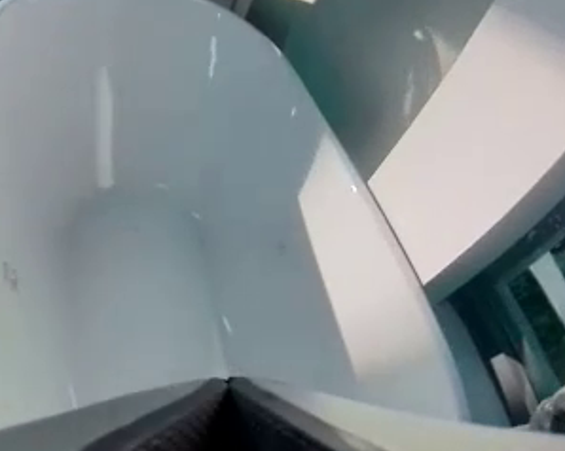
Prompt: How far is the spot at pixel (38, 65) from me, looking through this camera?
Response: The spot at pixel (38, 65) sits about 440 mm away.

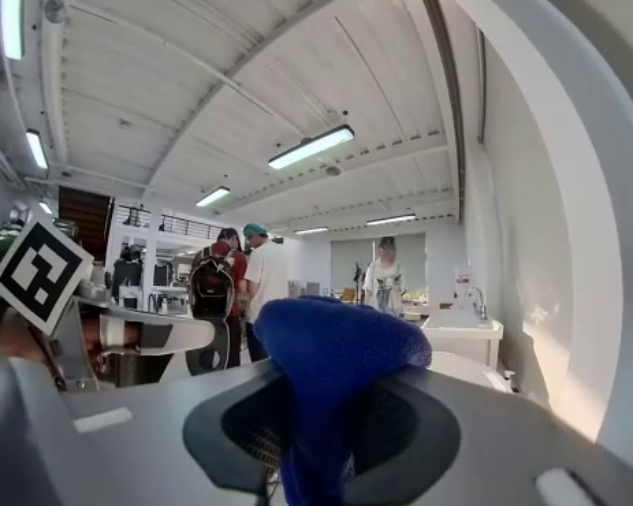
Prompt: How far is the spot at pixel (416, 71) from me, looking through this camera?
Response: The spot at pixel (416, 71) sits about 1333 mm away.

